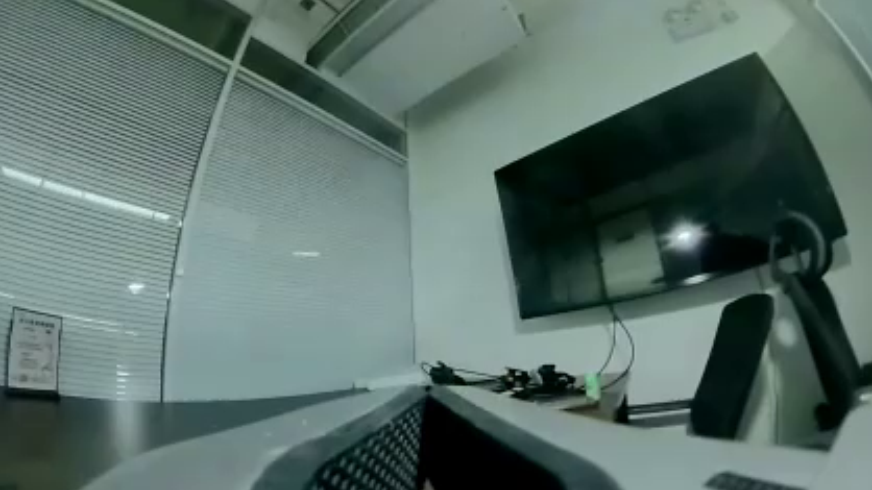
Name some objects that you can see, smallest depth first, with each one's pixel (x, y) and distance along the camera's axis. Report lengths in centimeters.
1. wall-mounted black television: [689, 184], 91.2 cm
2. white window blind: [295, 278], 135.4 cm

